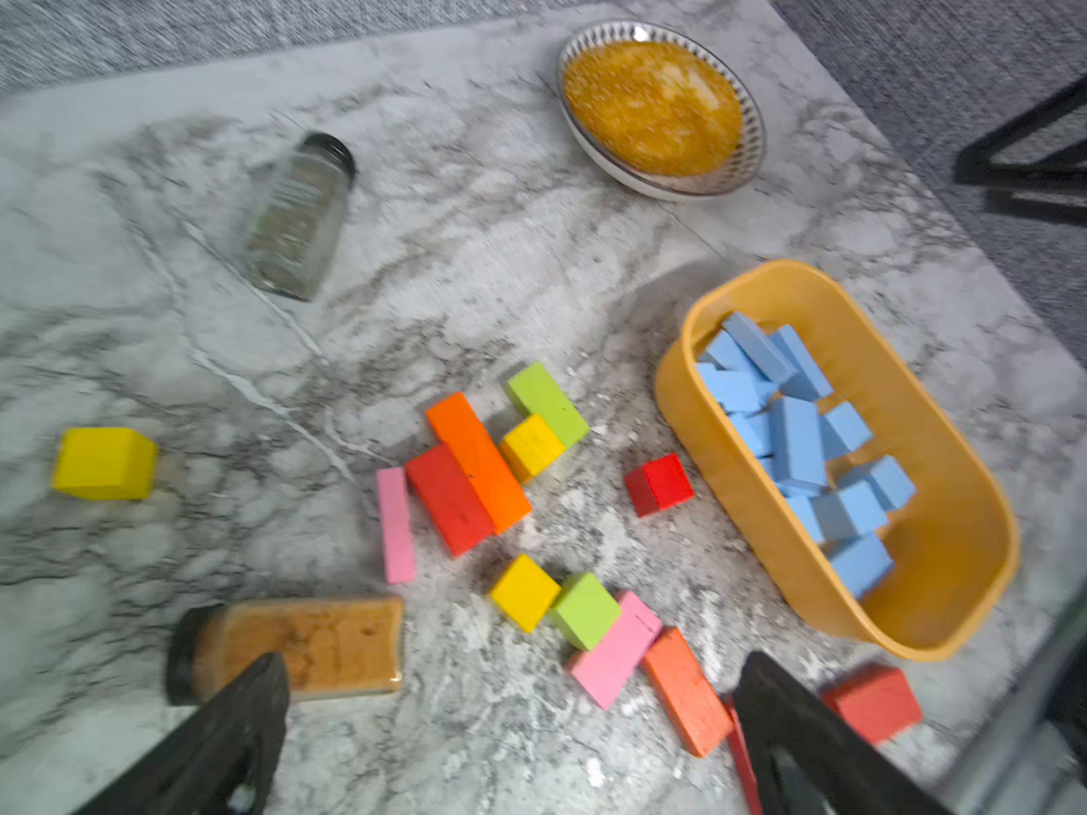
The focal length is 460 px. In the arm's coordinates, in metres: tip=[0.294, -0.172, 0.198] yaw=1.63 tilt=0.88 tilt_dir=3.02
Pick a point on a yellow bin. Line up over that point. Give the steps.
Yellow bin: pixel (954, 541)
Spot straight below the gripper: (435, 636)
Gap right in the picture ≈ 0.342 m
Gap up in the picture ≈ 0.055 m
Picture right, in the arm's axes = (cos(yaw), sin(yaw)) = (cos(1.63), sin(1.63)) = (-0.059, 0.998)
Picture up, in the arm's axes = (-sin(yaw), cos(yaw)) = (-0.998, -0.059)
Move = gap right × picture right + gap up × picture up = 0.342 × (-0.059, 0.998) + 0.055 × (-0.998, -0.059) = (-0.075, 0.338) m
Target = tip + move = (0.294, -0.172) + (-0.075, 0.338) = (0.219, 0.166) m
Distance to move = √((-0.075)² + 0.338²) = 0.346 m
Lined up to begin with (within 0.02 m)? 0.346 ≥ 0.02, so no
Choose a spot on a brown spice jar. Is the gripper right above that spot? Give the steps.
Brown spice jar: pixel (337, 640)
Spot straight below the gripper: (435, 636)
Gap right in the picture ≈ -0.049 m
Gap up in the picture ≈ 0.000 m
Picture right, in the arm's axes = (cos(yaw), sin(yaw)) = (cos(1.63), sin(1.63)) = (-0.059, 0.998)
Picture up, in the arm's axes = (-sin(yaw), cos(yaw)) = (-0.998, -0.059)
Move = gap right × picture right + gap up × picture up = -0.049 × (-0.059, 0.998) + 0.000 × (-0.998, -0.059) = (0.003, -0.049) m
Target = tip + move = (0.294, -0.172) + (0.003, -0.049) = (0.297, -0.221) m
Distance to move = √(0.003² + (-0.049)²) = 0.049 m
Lined up (within 0.02 m)? 0.049 ≥ 0.02, so no
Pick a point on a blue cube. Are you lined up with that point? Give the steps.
Blue cube: pixel (809, 386)
Spot straight below the gripper: (435, 636)
Gap right in the picture ≈ 0.279 m
Gap up in the picture ≈ 0.167 m
Picture right, in the arm's axes = (cos(yaw), sin(yaw)) = (cos(1.63), sin(1.63)) = (-0.059, 0.998)
Picture up, in the arm's axes = (-sin(yaw), cos(yaw)) = (-0.998, -0.059)
Move = gap right × picture right + gap up × picture up = 0.279 × (-0.059, 0.998) + 0.167 × (-0.998, -0.059) = (-0.183, 0.269) m
Target = tip + move = (0.294, -0.172) + (-0.183, 0.269) = (0.111, 0.097) m
Distance to move = √((-0.183)² + 0.269²) = 0.325 m
Lined up (within 0.02 m)? 0.325 ≥ 0.02, so no
